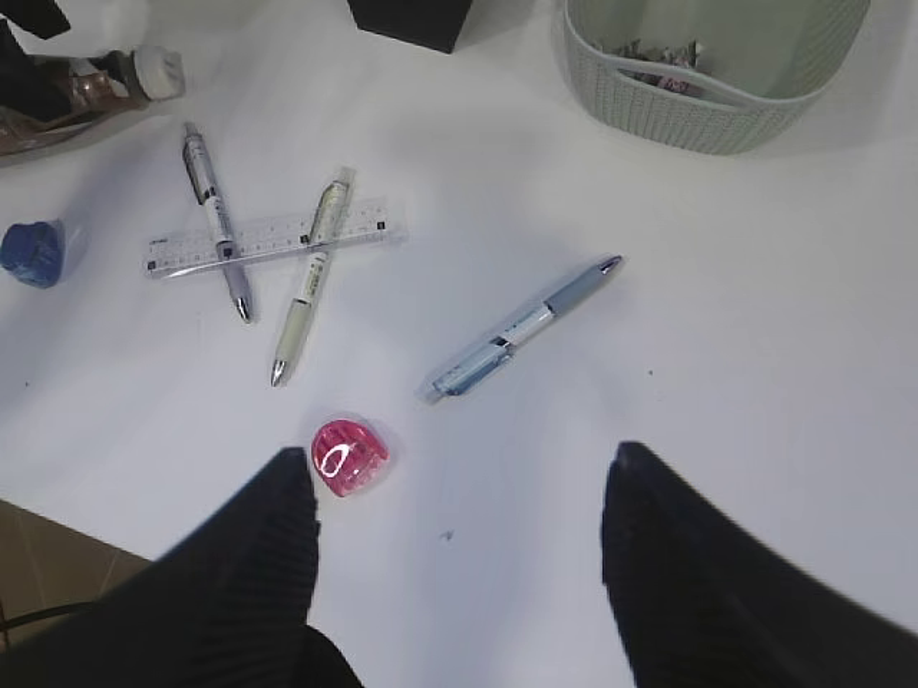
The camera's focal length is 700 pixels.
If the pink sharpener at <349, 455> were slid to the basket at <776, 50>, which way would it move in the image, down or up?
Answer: Up
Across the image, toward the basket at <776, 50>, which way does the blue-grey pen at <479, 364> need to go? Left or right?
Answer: Right
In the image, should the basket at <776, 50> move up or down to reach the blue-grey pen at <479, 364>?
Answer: Down
